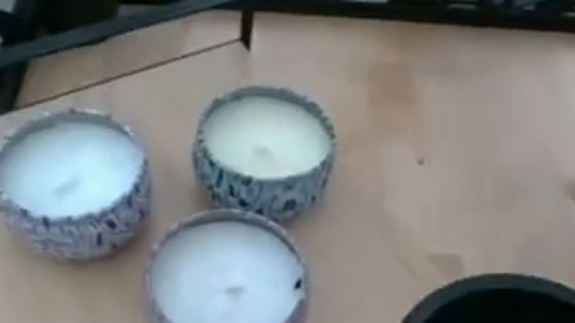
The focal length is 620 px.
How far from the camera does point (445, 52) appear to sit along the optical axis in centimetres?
62.6

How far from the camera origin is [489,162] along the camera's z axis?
0.533m

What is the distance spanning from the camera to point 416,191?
502 mm

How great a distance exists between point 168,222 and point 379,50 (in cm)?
39.3

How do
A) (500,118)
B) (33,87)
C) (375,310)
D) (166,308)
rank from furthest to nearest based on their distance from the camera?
(500,118)
(33,87)
(375,310)
(166,308)

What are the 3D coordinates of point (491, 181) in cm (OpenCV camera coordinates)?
(16.8, 1.8, 51.7)

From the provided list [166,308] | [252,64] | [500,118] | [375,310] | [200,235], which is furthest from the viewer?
[500,118]

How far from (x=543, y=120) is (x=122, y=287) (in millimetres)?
452

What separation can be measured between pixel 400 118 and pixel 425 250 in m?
0.141

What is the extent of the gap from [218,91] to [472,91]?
331mm

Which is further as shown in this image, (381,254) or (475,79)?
(475,79)

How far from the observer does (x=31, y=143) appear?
0.256 m

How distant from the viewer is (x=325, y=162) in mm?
265

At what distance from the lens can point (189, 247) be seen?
9.15 inches

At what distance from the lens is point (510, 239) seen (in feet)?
1.571

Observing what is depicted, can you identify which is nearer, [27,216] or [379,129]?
[27,216]

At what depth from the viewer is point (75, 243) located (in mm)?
237

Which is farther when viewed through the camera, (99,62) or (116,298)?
(99,62)

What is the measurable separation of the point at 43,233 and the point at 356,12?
471mm

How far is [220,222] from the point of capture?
24.0 centimetres

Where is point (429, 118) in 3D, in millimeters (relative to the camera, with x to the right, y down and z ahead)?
(125, -37, 561)

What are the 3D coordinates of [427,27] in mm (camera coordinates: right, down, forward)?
(141, -132, 649)

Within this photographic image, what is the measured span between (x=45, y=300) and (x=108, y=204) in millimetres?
49
